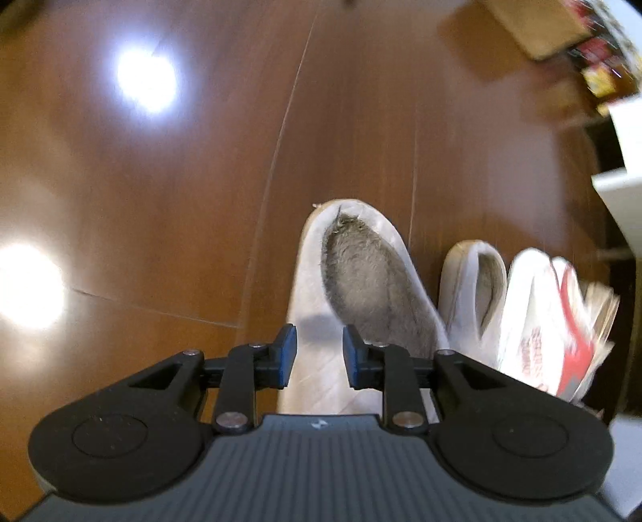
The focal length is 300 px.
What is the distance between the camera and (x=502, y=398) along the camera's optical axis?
0.062m

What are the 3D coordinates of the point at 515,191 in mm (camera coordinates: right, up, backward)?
(260, 101, -341)

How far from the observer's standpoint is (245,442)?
0.053 metres

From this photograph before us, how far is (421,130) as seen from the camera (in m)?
0.283

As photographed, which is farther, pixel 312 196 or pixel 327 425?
pixel 312 196

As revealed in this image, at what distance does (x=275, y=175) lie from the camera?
222mm

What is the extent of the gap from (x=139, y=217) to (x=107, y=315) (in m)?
0.075

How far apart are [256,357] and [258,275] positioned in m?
0.121

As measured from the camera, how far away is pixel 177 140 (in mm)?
194

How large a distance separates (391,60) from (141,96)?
10.29 inches

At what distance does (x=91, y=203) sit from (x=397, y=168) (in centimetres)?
26.5

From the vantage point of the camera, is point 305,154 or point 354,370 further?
point 305,154

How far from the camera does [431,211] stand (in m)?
0.279

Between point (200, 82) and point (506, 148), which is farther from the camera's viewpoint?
point (506, 148)

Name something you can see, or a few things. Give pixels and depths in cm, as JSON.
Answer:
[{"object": "wooden floor", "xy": [160, 180], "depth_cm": 18.9}]

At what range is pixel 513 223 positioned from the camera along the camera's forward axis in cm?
33.3

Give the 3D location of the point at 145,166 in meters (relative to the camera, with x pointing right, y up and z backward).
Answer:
(-0.134, 0.073, -0.186)

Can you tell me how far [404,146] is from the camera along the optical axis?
0.895 feet
